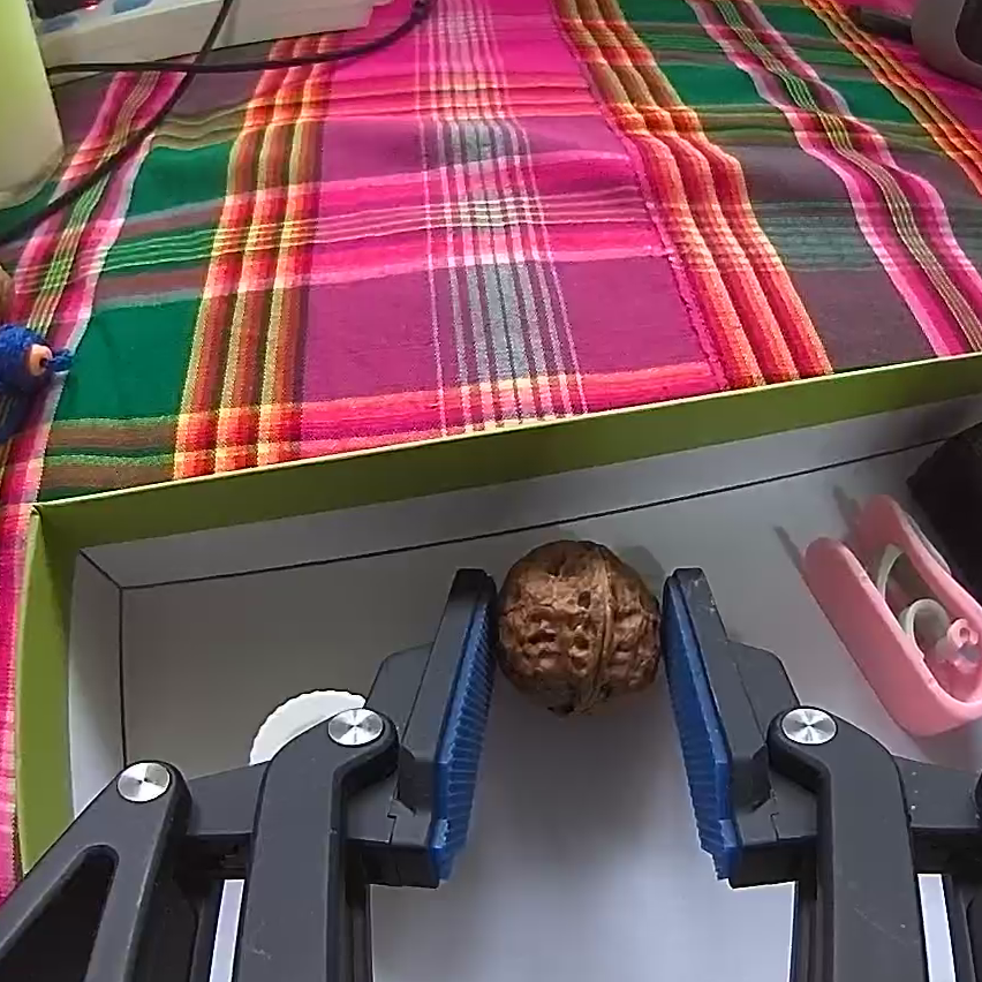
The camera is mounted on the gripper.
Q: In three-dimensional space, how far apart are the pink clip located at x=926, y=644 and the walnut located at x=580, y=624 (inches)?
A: That's roughly 2.7 inches.
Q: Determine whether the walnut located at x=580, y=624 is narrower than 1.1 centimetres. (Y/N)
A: N
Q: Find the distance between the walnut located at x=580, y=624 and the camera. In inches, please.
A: Somewhere near 4.1 inches.
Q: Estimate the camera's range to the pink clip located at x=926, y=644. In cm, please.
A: It's roughly 11.8 centimetres from the lens.
